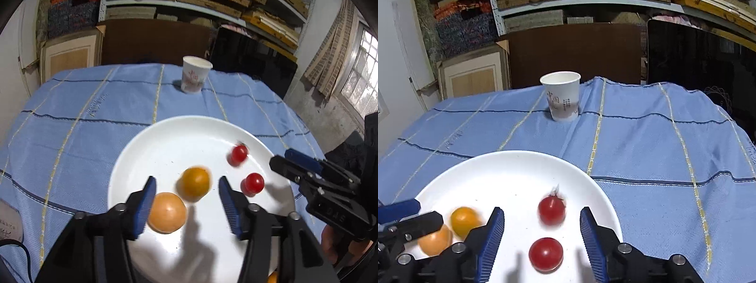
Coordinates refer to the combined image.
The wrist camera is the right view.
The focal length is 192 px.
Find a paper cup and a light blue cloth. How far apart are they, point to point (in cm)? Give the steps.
Paper cup: pixel (562, 95), depth ~ 31.6 cm
Light blue cloth: pixel (650, 151), depth ~ 26.1 cm
Gap across the image ~ 16.5 cm
Depth gap = 31.6 - 26.1 = 5.5 cm
Total distance = sqrt(gap across the image**2 + depth gap**2) = sqrt(16.5**2 + 5.5**2) = 17.4 cm
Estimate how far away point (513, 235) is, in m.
0.195
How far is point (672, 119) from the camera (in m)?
0.309
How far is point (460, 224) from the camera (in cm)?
17.8
